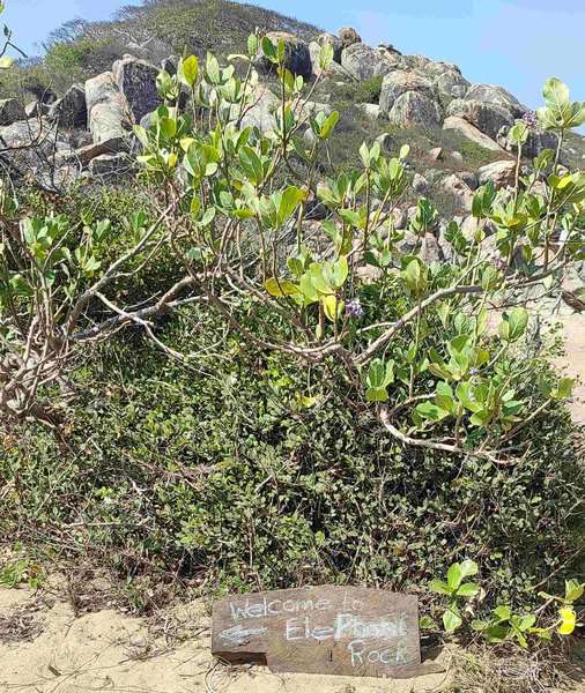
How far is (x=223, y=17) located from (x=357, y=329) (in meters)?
43.7

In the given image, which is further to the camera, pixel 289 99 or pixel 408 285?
pixel 289 99

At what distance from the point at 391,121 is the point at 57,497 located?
110ft

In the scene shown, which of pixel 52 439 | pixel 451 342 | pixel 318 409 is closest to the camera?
pixel 451 342

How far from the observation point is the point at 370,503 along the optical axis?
10.1ft

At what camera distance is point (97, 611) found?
10.8 ft

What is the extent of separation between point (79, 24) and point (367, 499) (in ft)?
145

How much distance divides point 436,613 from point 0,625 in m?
1.68

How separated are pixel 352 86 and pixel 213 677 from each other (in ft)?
122

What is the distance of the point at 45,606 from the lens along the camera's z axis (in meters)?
3.34

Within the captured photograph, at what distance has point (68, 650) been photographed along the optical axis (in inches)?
120

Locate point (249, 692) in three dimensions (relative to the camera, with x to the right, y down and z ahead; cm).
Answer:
(-15, 117, 280)

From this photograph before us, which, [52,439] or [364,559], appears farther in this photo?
[52,439]

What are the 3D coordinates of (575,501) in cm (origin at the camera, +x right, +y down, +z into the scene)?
(104, 57, 303)

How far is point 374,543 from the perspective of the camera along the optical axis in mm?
3082

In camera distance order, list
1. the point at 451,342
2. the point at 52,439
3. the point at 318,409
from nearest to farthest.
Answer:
the point at 451,342
the point at 318,409
the point at 52,439

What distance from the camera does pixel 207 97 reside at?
3.75m

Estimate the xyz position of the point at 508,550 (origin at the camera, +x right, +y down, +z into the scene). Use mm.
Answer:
(784, 742, 3006)

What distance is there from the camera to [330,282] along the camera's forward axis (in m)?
2.62

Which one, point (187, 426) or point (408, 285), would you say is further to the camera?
point (187, 426)

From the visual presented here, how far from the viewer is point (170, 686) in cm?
284

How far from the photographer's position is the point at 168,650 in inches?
120

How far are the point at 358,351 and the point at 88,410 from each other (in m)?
1.28
